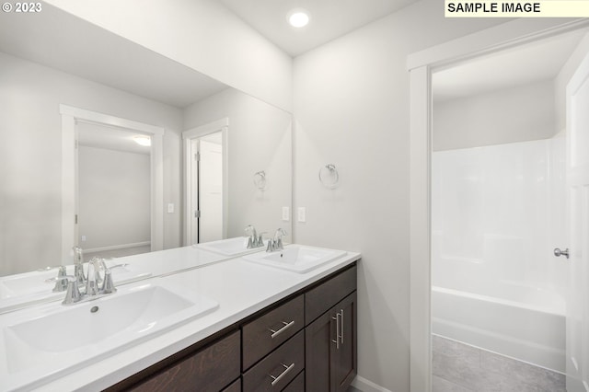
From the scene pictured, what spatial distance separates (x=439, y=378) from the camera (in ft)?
6.01

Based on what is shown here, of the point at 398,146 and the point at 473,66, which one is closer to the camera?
the point at 398,146

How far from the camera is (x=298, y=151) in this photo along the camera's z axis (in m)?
2.07

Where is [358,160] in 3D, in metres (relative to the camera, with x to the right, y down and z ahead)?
(0.44, -0.24, 1.76)

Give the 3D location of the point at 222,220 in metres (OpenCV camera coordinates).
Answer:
(-0.47, 0.16, 1.65)

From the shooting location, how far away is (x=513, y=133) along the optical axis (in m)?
2.63

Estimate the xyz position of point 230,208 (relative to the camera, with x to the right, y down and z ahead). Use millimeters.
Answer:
(-426, 83, 1699)

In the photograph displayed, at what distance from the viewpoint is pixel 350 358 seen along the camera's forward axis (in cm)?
165

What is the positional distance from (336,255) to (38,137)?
152 cm

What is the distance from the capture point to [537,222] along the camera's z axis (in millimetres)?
2529

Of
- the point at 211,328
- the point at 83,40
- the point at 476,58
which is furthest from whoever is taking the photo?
the point at 476,58

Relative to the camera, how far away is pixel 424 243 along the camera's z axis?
1.48 m

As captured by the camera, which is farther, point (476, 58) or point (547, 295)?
point (547, 295)

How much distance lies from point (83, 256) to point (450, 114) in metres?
3.50

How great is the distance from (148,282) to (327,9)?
183 cm

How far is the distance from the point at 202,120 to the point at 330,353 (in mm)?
1521

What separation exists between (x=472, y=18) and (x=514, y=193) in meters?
2.08

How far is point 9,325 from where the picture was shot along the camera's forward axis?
742mm

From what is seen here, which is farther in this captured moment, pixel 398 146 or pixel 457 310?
pixel 457 310

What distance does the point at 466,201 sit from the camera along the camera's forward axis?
290 centimetres

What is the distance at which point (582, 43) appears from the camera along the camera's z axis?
1.79 metres

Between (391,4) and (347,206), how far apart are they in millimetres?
1286

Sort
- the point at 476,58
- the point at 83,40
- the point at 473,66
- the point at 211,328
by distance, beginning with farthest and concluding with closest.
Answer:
the point at 473,66
the point at 476,58
the point at 83,40
the point at 211,328
